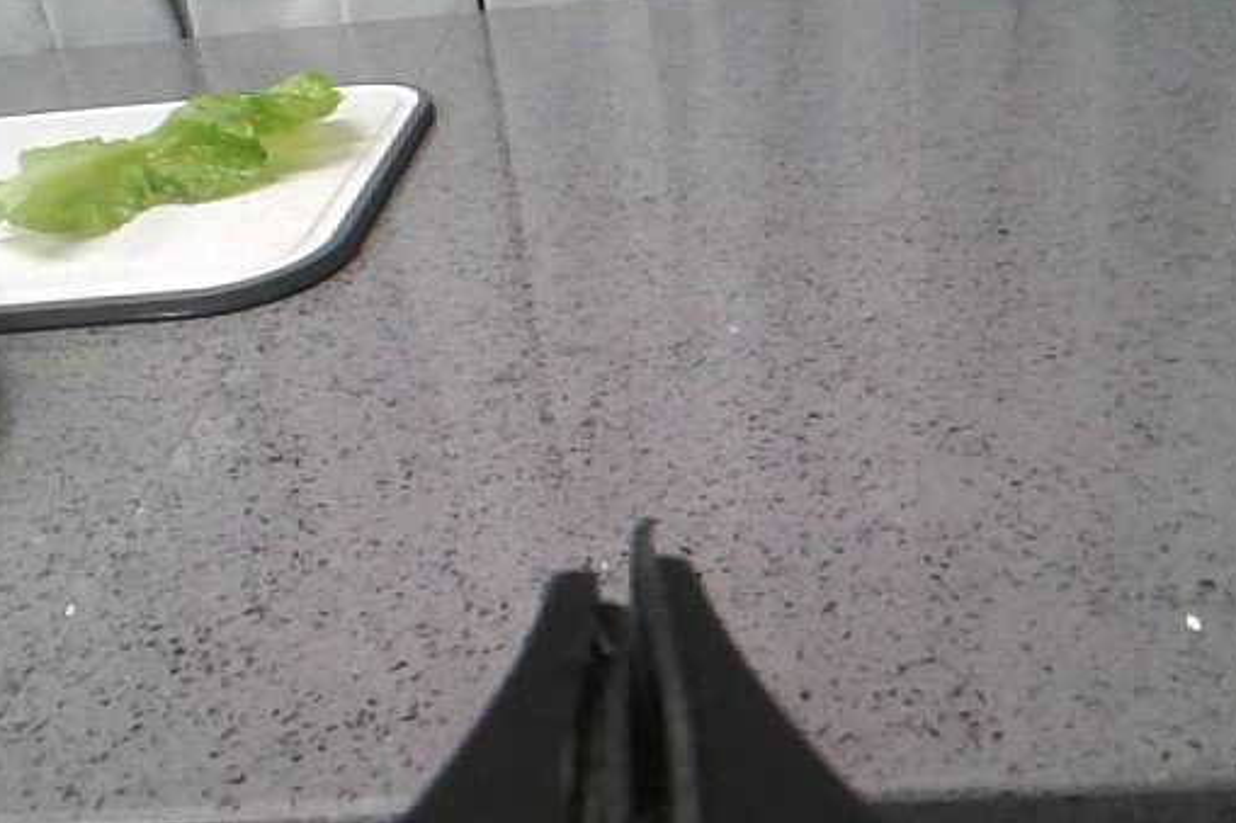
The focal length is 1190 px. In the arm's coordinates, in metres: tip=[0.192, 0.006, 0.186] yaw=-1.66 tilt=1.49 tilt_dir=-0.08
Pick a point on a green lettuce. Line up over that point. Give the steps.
Green lettuce: at (161, 156)
Where the gripper would land: below the picture
Gap right in the picture ≈ -0.189 m
Gap up in the picture ≈ 0.369 m
Picture right, in the arm's axes = (cos(yaw), sin(yaw)) = (cos(-1.66), sin(-1.66)) = (-0.089, -0.996)
Picture up, in the arm's axes = (-sin(yaw), cos(yaw)) = (0.996, -0.089)
Move = gap right · picture right + gap up · picture up = -0.189 · (-0.089, -0.996) + 0.369 · (0.996, -0.089) = (0.384, 0.155) m
New position = tip + move = (0.192, 0.006) + (0.384, 0.155) = (0.576, 0.161) m
Distance to move = √(0.384² + 0.155²) = 0.414 m
Lined up to begin with (within 0.02 m)? 0.414 ≥ 0.02, so no
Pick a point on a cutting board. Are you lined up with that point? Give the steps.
Cutting board: at (200, 251)
Where the gripper would land: below the picture
Gap right in the picture ≈ -0.156 m
Gap up in the picture ≈ 0.301 m
Picture right, in the arm's axes = (cos(yaw), sin(yaw)) = (cos(-1.66), sin(-1.66)) = (-0.089, -0.996)
Picture up, in the arm's axes = (-sin(yaw), cos(yaw)) = (0.996, -0.089)
Move = gap right · picture right + gap up · picture up = -0.156 · (-0.089, -0.996) + 0.301 · (0.996, -0.089) = (0.314, 0.129) m
New position = tip + move = (0.192, 0.006) + (0.314, 0.129) = (0.506, 0.135) m
Distance to move = √(0.314² + 0.129²) = 0.339 m
Lined up (within 0.02 m)? 0.339 ≥ 0.02, so no
